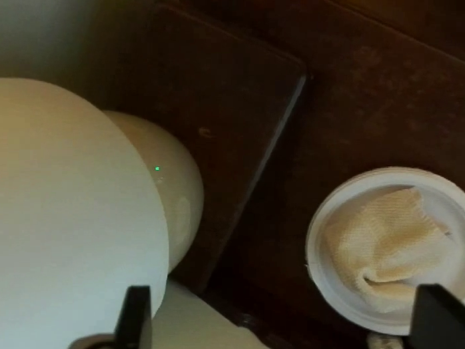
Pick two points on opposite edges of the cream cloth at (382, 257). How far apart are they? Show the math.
Real span ≈ 15.7 cm
Edges: (342, 280), (441, 225)
Apparent span = √((441 − 342)² + (280 − 225)²) = 113 px
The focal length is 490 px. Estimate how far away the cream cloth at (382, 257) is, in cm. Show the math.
Depth = focal length × real span / apparent span = 490 × 15.7 / 113 = 68.1 cm
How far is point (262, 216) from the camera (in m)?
0.823
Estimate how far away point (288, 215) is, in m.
0.806
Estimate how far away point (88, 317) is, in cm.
31.1
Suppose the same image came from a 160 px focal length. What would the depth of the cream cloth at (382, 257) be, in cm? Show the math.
Depth = focal length × real span / apparent span = 160 × 15.7 / 113 = 22.2 cm
